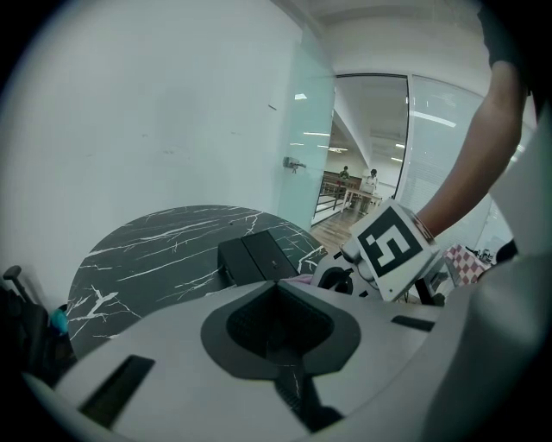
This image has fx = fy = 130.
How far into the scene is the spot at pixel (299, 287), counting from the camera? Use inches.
That's 3.6 inches.
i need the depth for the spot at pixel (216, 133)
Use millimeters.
The depth is 619 millimeters.
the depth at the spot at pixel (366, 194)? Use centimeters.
281.3 centimeters or so.
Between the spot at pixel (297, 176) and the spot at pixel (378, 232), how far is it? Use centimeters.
Close to 119.1 centimeters.
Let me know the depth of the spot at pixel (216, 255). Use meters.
0.339 meters from the camera.
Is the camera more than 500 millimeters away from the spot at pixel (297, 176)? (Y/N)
Y
